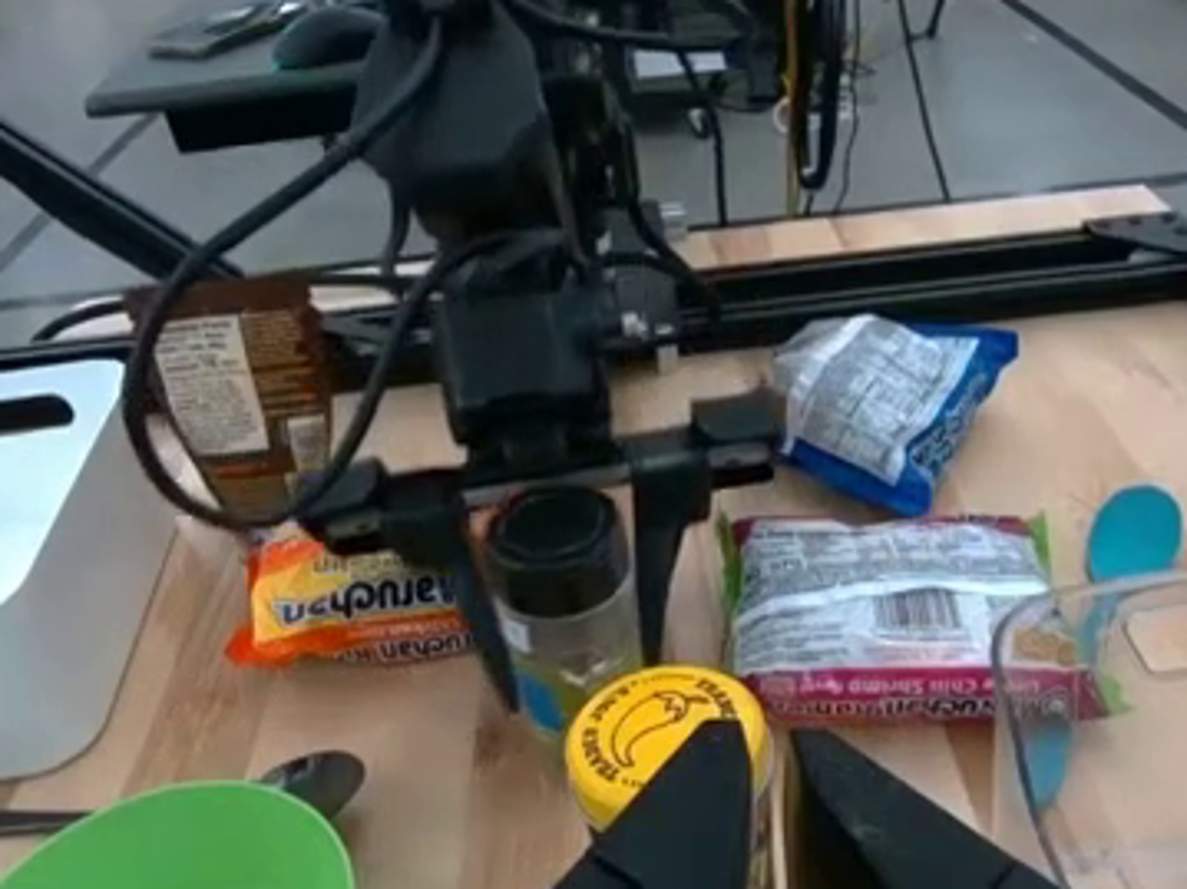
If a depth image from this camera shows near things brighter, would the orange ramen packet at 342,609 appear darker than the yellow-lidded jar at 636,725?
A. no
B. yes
B.
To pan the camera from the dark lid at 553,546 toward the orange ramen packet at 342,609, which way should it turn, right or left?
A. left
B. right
A.
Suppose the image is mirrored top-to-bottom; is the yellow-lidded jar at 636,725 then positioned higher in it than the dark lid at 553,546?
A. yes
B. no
A.
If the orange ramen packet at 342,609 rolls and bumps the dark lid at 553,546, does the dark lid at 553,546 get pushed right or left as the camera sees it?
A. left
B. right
B.
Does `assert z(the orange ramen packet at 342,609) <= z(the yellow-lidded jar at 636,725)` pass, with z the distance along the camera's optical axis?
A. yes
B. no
B.
